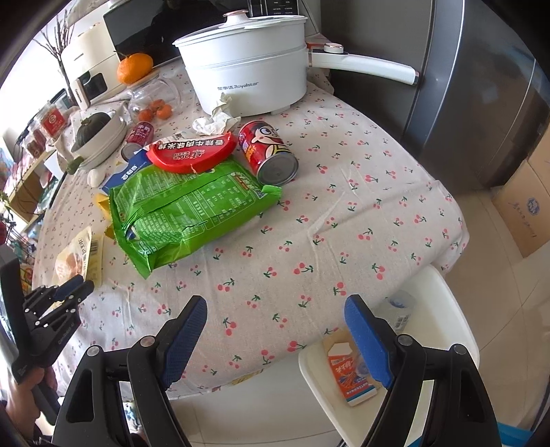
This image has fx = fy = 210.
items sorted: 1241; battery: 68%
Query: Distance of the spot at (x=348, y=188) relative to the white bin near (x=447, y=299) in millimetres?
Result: Approx. 211 mm
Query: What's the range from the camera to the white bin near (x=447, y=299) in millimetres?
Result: Approx. 215 mm
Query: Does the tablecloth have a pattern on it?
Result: Yes, it has a pattern of small red and grey marks.
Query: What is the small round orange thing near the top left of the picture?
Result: A small pumpkin
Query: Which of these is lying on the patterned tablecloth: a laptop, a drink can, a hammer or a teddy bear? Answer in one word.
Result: Can
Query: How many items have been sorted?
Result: 1241 items
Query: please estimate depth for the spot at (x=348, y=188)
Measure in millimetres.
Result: Approx. 239 mm
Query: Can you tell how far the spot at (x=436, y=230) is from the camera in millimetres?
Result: Approx. 199 mm
